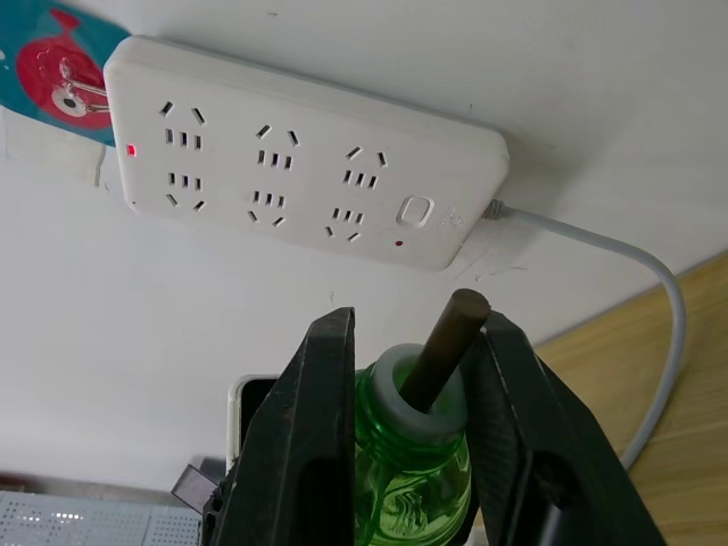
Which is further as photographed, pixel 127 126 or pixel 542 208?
pixel 542 208

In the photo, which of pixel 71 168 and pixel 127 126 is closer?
pixel 127 126

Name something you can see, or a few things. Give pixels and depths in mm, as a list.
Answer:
- dark brown wick rod (446, 347): 74 mm

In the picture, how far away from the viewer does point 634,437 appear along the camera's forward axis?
30.9cm

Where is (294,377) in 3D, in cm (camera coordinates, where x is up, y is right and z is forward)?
(-1.7, -1.1, 7.3)

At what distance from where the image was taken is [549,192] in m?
0.258

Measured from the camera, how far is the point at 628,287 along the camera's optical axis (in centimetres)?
33.5

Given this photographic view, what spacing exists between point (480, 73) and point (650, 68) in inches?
2.91

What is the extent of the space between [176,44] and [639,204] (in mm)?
262

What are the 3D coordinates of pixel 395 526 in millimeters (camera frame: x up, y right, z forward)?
(-50, 6, 88)

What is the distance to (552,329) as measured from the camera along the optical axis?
0.401m

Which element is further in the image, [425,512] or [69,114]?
[69,114]

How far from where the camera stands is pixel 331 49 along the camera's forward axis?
0.198m

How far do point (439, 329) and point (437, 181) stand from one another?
15.1 cm

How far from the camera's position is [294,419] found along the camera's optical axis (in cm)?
6.5

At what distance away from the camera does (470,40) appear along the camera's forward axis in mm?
189

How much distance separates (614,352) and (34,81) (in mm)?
414

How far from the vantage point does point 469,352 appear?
0.087 m
